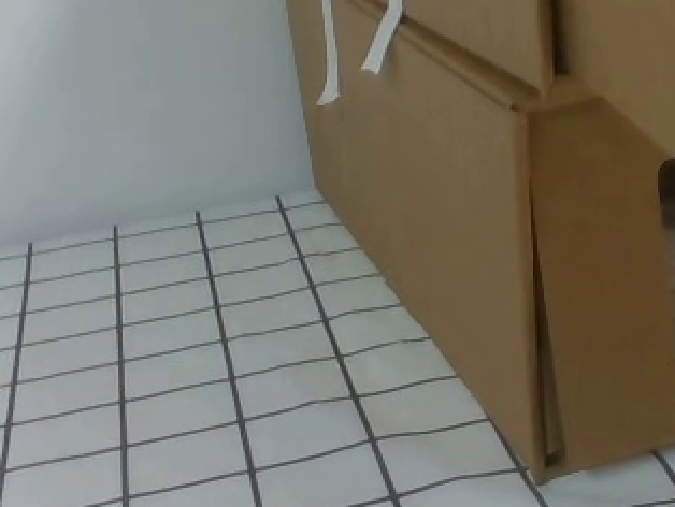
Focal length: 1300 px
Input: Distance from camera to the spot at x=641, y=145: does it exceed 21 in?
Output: no
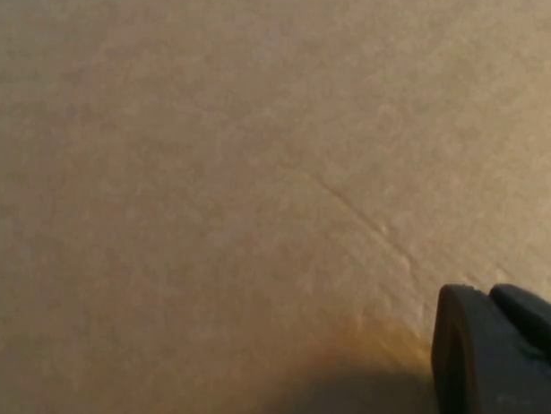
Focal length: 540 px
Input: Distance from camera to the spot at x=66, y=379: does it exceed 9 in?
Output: no
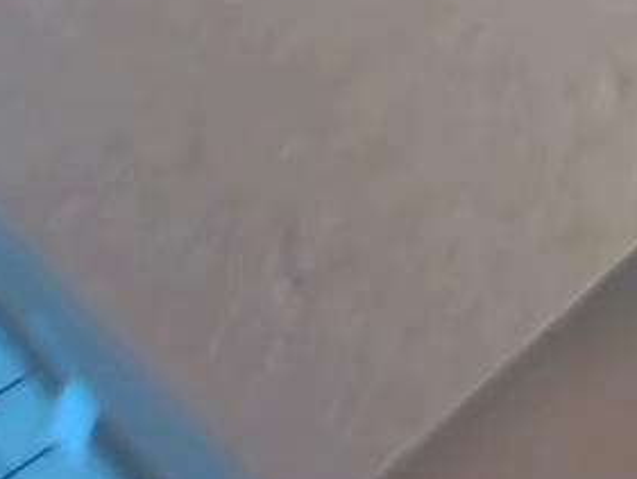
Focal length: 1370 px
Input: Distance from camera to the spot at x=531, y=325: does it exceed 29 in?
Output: no
